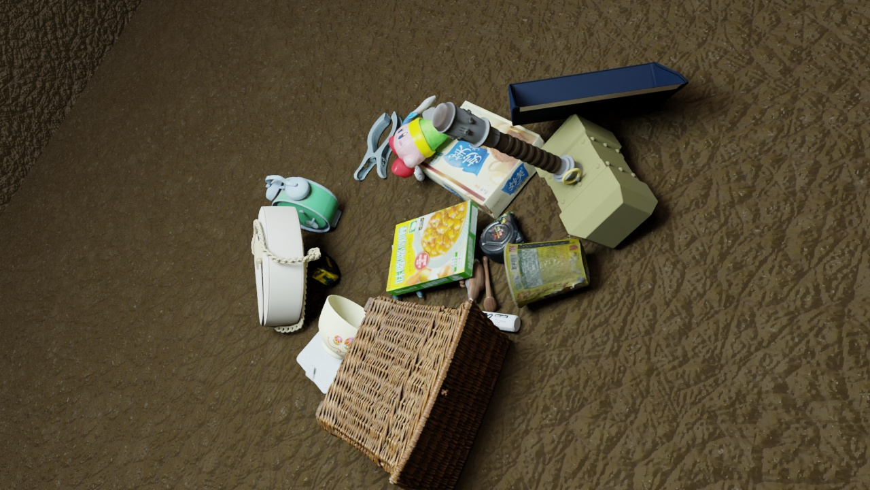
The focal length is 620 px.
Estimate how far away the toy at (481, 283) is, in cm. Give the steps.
Edges: (482, 256), (494, 312)
Real span ~ 9.0 cm
Span in pixels = sqrt((494 - 482)**2 + (312 - 256)**2) = 57 px
Distance from the camera = focal length * real span / span in pixels = 620 * 9.0 / 57 = 97.9 cm
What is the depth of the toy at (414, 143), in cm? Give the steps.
Edges: (435, 97), (391, 171)
Real span ~ 15.4 cm
Span in pixels = sqrt((435 - 391)**2 + (171 - 97)**2) = 86 px
Distance from the camera = focal length * real span / span in pixels = 620 * 15.4 / 86 = 111.0 cm
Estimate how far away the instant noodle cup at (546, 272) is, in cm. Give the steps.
Edges: (506, 277), (586, 260)
Real span ~ 11.8 cm
Span in pixels = sqrt((586 - 506)**2 + (277 - 260)**2) = 82 px
Distance from the camera = focal length * real span / span in pixels = 620 * 11.8 / 82 = 89.2 cm
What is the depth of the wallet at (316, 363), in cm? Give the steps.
Edges: (302, 349), (332, 381)
Real span ~ 7.7 cm
Span in pixels = sqrt((332 - 302)**2 + (381 - 349)**2) = 44 px
Distance from the camera = focal length * real span / span in pixels = 620 * 7.7 / 44 = 108.5 cm
